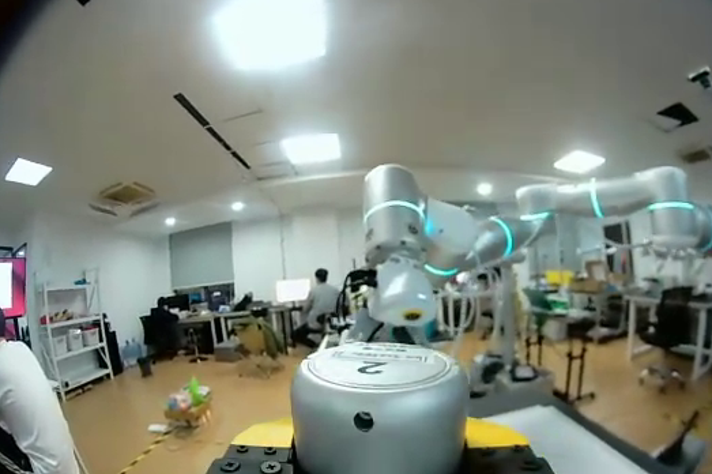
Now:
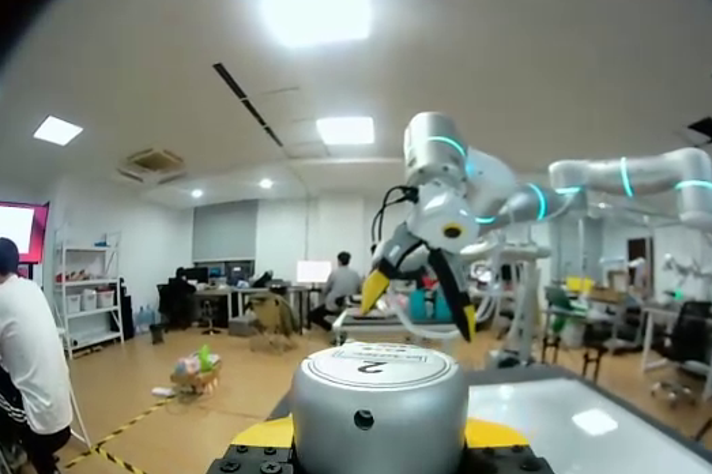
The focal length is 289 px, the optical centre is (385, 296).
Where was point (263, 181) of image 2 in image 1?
[234, 204]
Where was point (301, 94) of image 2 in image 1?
[264, 117]
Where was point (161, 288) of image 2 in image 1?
[144, 319]
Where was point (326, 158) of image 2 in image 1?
[294, 177]
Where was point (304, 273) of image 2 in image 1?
[283, 292]
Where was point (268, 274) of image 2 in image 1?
[249, 296]
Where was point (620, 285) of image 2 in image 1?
[599, 274]
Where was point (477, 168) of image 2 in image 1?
[437, 225]
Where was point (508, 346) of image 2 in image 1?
[491, 350]
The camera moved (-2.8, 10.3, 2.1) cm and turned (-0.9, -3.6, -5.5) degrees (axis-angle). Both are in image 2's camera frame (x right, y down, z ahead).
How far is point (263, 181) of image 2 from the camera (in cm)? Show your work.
Match in image 1: (234, 204)
Lens distortion: too large to triangulate
Depth by eye ~ 414.8 cm
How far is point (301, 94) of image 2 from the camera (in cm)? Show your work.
Match in image 1: (264, 117)
Lens distortion: too large to triangulate
Depth by eye ~ 207.0 cm
